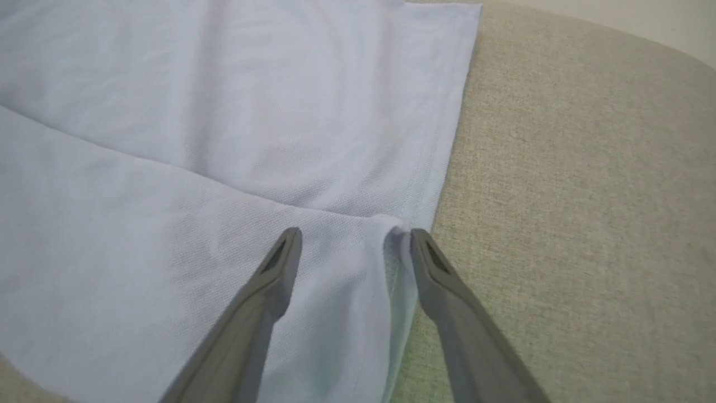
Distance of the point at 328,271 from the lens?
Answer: 121 millimetres
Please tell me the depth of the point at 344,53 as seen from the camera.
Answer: 193 millimetres
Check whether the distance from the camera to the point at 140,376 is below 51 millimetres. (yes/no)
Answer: No
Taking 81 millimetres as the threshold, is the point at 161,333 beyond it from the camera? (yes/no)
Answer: Yes
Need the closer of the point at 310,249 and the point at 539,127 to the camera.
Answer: The point at 310,249
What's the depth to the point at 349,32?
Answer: 204 millimetres
